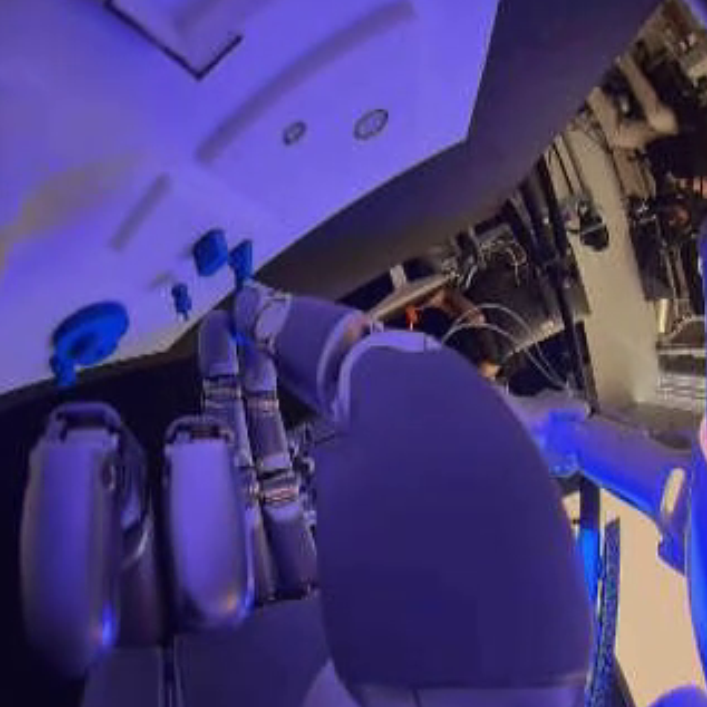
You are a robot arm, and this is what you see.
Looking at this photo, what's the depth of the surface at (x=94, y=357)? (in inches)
7.3 inches, roughly.

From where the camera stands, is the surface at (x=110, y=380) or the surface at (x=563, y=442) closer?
Going with the surface at (x=110, y=380).

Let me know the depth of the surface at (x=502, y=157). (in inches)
Depth: 13.1 inches.

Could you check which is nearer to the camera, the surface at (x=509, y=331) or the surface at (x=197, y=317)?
The surface at (x=197, y=317) is the nearer one.

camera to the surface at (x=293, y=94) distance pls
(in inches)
The surface at (x=293, y=94) sits about 4.8 inches away.

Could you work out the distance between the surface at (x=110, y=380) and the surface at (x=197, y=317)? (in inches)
Looks like 5.5 inches.

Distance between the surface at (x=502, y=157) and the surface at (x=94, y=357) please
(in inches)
Looks like 18.1 inches.

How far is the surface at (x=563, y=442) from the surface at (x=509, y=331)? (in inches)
Best guess: 41.0 inches.

